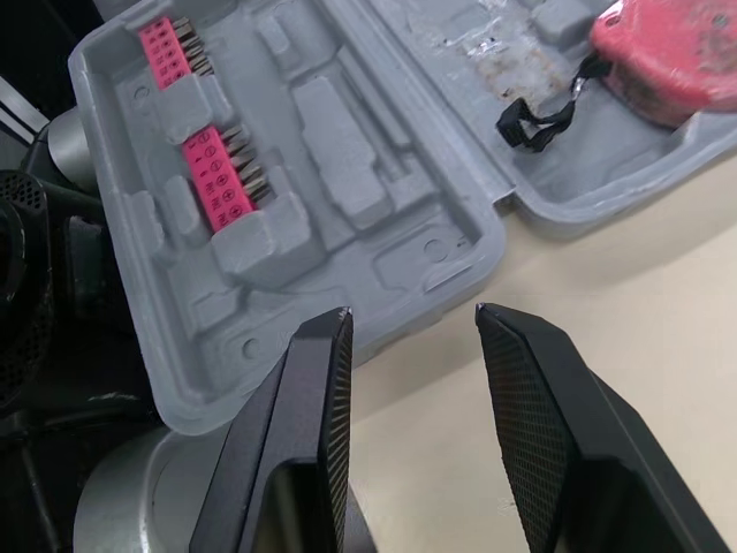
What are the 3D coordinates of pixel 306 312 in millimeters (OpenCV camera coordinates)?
(-21, 12, 151)

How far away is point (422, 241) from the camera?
0.149 metres

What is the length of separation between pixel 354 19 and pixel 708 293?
0.525 feet

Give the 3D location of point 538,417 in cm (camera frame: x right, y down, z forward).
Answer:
(2.5, 2.1, 6.8)

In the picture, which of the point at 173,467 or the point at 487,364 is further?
the point at 173,467

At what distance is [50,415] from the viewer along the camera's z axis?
0.203m

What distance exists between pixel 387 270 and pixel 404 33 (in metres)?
0.097

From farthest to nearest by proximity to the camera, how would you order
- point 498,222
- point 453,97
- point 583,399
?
point 453,97
point 498,222
point 583,399

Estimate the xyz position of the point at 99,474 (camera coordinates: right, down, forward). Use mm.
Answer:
(-127, 93, 212)

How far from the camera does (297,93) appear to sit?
174mm

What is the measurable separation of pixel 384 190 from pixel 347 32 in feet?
0.243

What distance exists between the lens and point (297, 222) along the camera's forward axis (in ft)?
0.508

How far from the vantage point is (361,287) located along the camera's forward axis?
150mm

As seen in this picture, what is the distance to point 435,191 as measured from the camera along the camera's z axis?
0.151 metres

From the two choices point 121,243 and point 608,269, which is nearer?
point 608,269

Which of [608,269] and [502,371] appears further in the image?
[608,269]

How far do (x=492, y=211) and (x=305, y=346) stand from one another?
83 mm

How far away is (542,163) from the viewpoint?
148mm

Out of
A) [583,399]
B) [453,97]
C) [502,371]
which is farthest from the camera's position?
[453,97]

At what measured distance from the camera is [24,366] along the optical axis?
0.184 meters

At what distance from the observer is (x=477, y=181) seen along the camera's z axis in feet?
0.468

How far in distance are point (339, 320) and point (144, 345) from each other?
94mm

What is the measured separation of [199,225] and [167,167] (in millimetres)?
39
